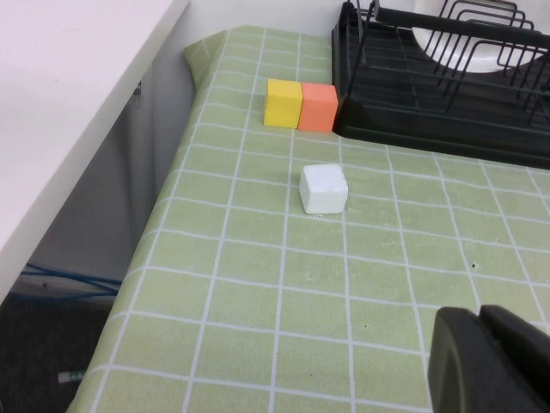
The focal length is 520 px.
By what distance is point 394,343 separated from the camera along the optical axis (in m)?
0.339

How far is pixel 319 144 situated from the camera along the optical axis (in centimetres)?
51.5

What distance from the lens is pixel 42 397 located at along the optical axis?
3.426ft

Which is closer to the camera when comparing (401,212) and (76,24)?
(401,212)

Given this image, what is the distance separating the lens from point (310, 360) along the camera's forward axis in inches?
12.63

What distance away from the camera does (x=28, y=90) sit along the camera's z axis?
44.2 cm

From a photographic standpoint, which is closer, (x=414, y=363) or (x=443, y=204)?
(x=414, y=363)

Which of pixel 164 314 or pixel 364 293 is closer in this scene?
pixel 164 314

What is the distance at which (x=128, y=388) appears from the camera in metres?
0.292

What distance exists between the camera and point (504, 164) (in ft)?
1.722

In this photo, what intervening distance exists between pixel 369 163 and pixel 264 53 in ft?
0.819

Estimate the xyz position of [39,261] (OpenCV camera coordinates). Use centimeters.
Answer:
(-48.2, 9.8, 108.3)

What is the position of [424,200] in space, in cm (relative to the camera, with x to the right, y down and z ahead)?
(13.6, -1.2, 46.4)

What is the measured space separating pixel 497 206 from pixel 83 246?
32.14 inches

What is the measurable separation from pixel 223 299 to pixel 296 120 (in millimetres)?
239

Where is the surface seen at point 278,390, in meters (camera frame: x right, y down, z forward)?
(0.004, 0.103, 0.303)

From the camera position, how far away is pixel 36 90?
1.455ft

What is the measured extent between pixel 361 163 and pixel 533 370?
1.371ft

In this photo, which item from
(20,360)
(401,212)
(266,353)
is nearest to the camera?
(266,353)

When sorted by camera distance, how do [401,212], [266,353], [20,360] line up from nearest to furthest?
1. [266,353]
2. [401,212]
3. [20,360]

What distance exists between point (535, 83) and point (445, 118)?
16.9 centimetres

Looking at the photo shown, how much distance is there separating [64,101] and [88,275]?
0.734 meters

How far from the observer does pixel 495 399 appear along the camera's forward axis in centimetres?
7.5
